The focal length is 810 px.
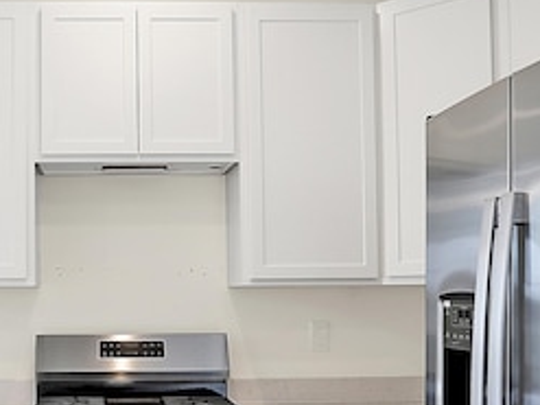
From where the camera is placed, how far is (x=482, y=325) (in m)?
1.54

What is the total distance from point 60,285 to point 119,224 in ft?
1.07

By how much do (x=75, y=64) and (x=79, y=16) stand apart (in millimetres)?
166

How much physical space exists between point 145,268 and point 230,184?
45 centimetres

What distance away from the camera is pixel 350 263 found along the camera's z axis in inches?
114

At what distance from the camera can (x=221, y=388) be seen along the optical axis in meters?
3.02

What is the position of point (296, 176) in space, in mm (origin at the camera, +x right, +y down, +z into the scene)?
(80, -85, 2900)

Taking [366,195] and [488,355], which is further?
[366,195]

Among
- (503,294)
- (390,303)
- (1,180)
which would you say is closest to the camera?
(503,294)

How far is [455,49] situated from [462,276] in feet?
4.14

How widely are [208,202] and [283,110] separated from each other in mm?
472

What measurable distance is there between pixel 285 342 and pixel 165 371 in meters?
0.49

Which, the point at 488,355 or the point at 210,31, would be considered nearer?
the point at 488,355

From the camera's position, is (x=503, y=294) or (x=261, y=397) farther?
(x=261, y=397)

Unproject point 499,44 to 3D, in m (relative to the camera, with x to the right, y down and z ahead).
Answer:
(0.68, -0.47, 2.76)

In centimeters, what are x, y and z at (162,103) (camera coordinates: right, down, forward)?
(-37, -34, 283)

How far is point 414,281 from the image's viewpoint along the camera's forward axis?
2868 millimetres

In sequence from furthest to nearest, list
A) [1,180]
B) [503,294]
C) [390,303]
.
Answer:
[390,303], [1,180], [503,294]

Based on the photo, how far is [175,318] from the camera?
3079mm

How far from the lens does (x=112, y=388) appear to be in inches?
115

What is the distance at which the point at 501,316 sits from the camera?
4.97 feet

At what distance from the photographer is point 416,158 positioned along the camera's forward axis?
2.90 meters

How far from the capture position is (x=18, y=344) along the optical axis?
116 inches
